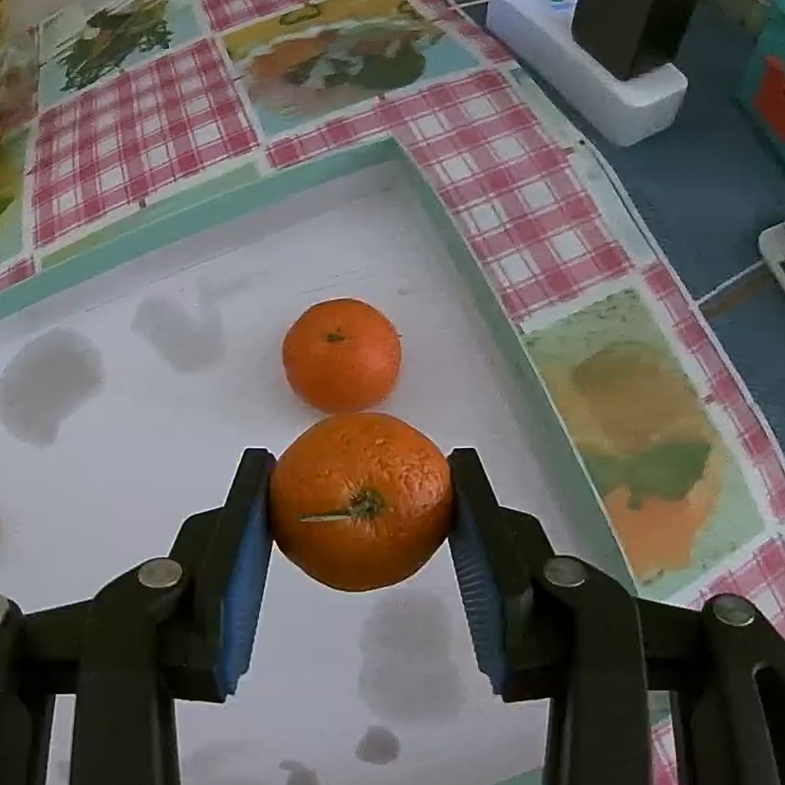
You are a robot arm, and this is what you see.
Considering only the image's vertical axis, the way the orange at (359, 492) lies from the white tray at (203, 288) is down.
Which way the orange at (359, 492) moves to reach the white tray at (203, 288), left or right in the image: left.
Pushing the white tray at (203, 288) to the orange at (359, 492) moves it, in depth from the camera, closer
